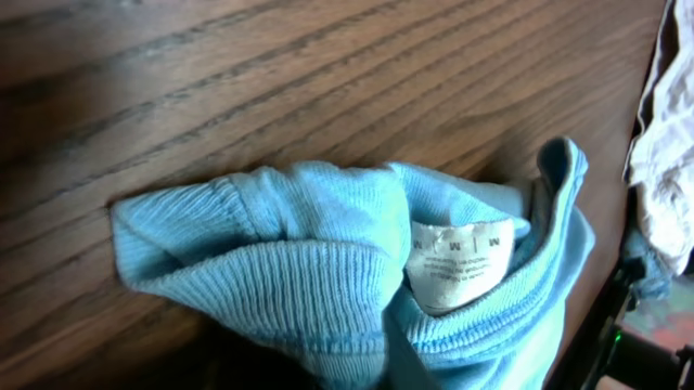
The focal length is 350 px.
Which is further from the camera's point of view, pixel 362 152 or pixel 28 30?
pixel 362 152

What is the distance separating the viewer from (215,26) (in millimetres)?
63

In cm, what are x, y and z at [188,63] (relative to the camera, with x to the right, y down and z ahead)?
(-2.8, -2.3, 6.2)

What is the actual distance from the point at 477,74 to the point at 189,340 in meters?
0.121

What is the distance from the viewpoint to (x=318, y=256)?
6.3 centimetres

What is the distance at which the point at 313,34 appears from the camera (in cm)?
7.7

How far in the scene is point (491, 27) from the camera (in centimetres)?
12.4

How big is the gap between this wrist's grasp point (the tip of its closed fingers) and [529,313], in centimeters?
5.3

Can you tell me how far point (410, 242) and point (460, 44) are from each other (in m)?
0.069

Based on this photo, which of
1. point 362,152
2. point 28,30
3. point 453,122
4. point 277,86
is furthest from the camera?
point 453,122

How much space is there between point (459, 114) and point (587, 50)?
0.430 feet

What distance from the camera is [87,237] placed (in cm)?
5.8

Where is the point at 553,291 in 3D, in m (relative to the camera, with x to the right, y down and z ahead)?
(0.068, 0.032, 0.116)

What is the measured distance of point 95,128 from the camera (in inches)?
2.17

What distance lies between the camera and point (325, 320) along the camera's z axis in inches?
2.49

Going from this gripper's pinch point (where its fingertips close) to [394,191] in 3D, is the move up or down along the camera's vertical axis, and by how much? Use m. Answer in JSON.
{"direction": "up", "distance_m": 0.035}

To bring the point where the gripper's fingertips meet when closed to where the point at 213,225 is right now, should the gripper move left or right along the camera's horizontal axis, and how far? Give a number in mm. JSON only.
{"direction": "left", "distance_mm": 24}

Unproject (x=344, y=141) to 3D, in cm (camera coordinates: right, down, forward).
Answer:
(-0.1, -1.4, 9.1)

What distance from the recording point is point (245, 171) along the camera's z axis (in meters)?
0.075

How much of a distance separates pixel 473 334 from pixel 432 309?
0.014 m

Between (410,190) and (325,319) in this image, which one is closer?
(325,319)

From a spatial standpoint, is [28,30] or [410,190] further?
[410,190]

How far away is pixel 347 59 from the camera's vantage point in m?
0.085

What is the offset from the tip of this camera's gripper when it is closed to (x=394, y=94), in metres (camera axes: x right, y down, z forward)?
(0.014, -0.062, 0.004)

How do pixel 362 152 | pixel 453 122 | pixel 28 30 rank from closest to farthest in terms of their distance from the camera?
pixel 28 30
pixel 362 152
pixel 453 122

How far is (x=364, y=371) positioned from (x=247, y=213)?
0.118ft

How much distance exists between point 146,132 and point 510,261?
0.315 feet
